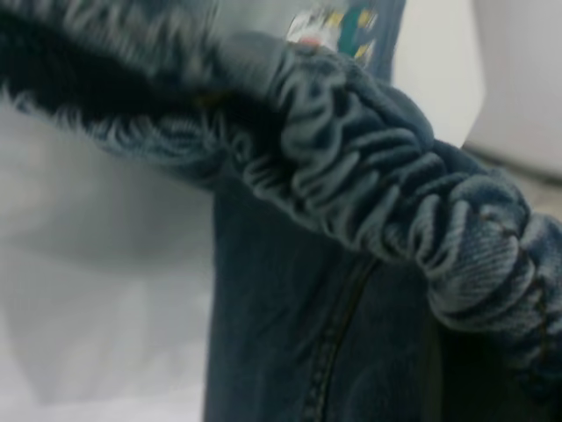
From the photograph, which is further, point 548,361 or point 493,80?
point 493,80

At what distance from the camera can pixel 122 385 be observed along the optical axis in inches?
16.57

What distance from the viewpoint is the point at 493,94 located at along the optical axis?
3.062 ft

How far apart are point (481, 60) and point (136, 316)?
697 mm

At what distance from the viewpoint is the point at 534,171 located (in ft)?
3.69

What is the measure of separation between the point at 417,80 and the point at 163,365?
446 mm

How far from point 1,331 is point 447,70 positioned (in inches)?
24.29

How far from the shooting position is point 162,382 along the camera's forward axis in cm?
46.0

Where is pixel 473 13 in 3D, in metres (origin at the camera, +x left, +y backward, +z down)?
(-0.263, -0.765, -0.287)

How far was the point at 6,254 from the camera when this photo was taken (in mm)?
289

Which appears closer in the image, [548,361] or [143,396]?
[548,361]

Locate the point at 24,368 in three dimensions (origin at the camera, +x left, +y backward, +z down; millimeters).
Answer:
(163, -336, 94)

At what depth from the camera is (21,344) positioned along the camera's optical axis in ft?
1.08

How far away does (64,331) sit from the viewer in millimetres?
353

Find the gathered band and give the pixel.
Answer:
(351, 176)

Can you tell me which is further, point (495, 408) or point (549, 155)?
point (549, 155)

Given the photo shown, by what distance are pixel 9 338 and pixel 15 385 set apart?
0.117 feet

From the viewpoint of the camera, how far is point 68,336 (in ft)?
1.17
